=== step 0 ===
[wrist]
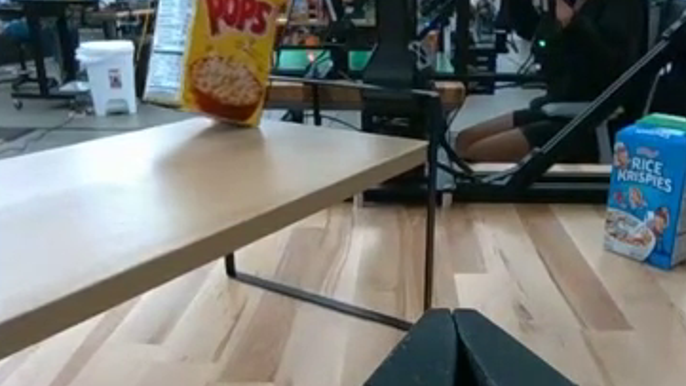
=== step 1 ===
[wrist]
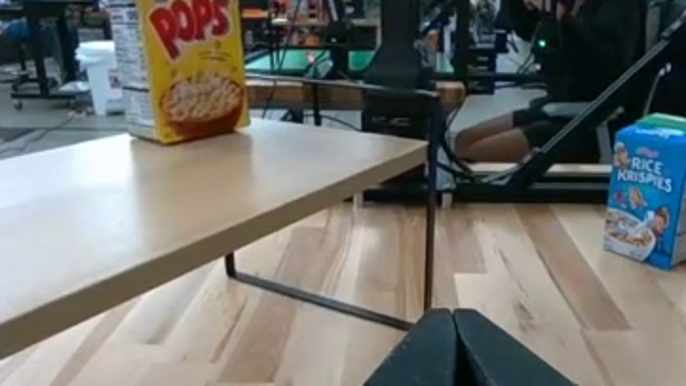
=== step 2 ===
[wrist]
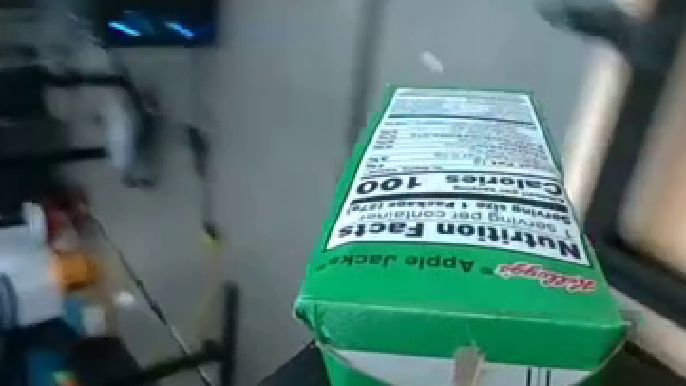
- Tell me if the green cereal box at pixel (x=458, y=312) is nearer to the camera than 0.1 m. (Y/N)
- Y
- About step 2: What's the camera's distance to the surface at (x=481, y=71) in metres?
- 1.530 m
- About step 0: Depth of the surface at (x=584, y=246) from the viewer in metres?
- 0.617 m
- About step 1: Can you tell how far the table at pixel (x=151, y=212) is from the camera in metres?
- 0.287 m
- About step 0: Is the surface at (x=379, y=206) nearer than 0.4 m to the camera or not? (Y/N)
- N
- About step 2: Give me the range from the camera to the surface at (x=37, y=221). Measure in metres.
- 4.380 m
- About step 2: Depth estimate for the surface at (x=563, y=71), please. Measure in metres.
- 1.339 m
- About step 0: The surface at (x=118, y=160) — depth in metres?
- 0.379 m
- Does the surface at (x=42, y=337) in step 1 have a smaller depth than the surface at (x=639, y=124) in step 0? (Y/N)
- Y
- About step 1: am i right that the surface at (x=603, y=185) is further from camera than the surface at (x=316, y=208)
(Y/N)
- Y
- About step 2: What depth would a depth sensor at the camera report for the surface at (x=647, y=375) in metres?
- 0.073 m
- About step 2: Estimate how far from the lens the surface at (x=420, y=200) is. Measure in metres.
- 0.085 m
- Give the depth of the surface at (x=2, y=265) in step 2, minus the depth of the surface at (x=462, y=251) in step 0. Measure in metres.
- 3.728 m
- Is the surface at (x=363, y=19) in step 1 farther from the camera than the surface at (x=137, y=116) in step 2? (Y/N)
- N
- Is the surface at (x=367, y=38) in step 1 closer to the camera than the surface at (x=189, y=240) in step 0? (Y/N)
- N
